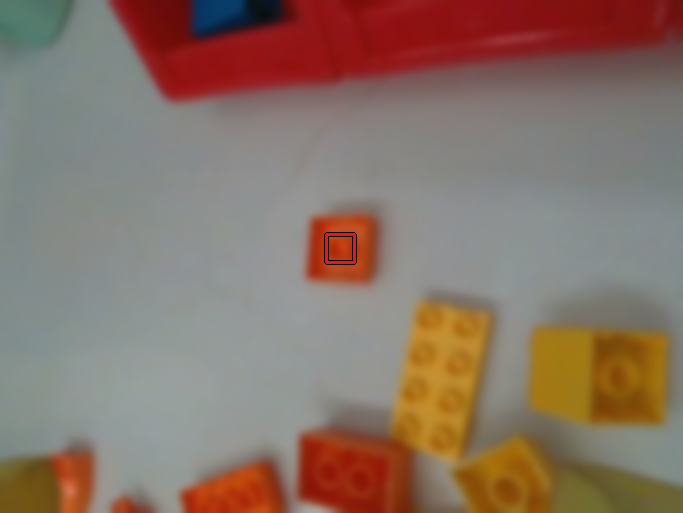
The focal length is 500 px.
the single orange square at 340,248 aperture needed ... 3.3 centimetres.
